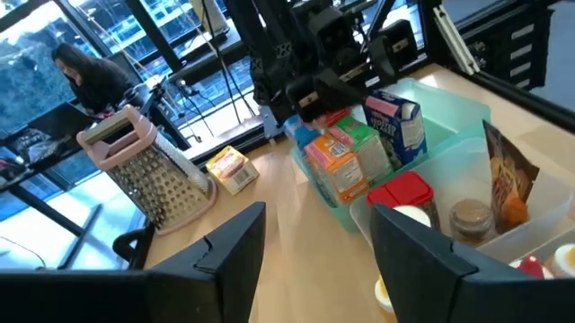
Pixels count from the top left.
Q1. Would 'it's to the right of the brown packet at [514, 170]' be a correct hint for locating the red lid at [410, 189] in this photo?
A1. no

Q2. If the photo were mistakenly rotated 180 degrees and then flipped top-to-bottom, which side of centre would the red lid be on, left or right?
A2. left

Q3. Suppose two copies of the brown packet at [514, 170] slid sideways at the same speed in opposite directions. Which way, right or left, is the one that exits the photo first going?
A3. right

